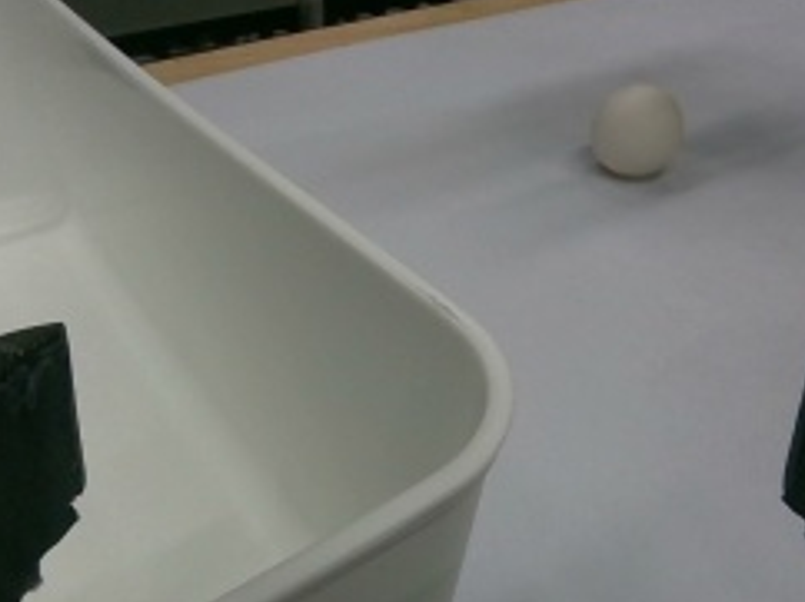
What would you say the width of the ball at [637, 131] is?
4.0 cm

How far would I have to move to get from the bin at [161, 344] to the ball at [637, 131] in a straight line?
22.1 cm

